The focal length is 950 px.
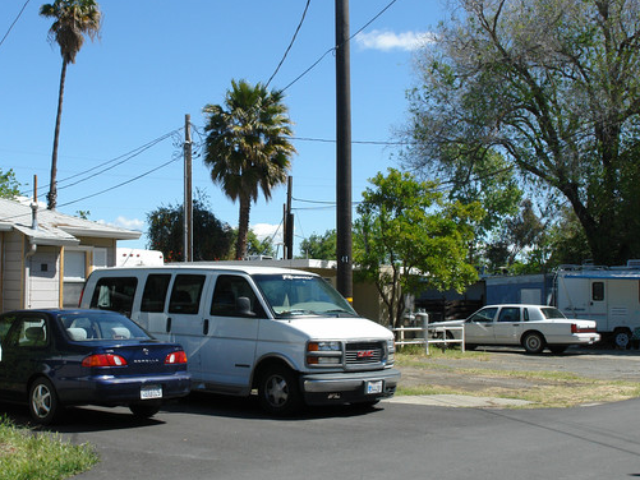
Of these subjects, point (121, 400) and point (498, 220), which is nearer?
point (121, 400)

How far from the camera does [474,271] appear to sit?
1083 inches

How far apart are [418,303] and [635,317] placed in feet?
37.8

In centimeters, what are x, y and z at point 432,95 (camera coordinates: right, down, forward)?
(438, -566, 3766)

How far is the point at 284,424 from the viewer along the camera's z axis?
12334 millimetres

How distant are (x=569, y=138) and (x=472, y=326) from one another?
9.71 m

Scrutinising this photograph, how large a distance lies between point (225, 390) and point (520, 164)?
26.1m

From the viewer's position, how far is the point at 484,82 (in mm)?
36176

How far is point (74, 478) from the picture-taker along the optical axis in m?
8.52

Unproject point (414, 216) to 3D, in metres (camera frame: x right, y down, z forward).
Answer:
(2.59, -0.64, 26.28)

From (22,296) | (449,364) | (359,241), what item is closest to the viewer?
(22,296)

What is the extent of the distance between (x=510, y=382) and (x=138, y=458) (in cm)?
1092

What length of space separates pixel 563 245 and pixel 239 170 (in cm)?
1568

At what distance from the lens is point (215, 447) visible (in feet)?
34.4

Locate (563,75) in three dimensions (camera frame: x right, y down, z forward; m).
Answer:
(9.03, -6.07, 36.00)

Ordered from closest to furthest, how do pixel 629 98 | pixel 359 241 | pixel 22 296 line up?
pixel 22 296 < pixel 629 98 < pixel 359 241

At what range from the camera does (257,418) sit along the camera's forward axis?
12898mm

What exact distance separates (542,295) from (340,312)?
23237 mm

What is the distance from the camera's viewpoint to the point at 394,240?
1036 inches

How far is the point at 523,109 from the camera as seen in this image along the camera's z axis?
120 feet

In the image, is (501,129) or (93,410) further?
(501,129)

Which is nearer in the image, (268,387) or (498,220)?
(268,387)

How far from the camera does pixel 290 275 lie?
14105 millimetres
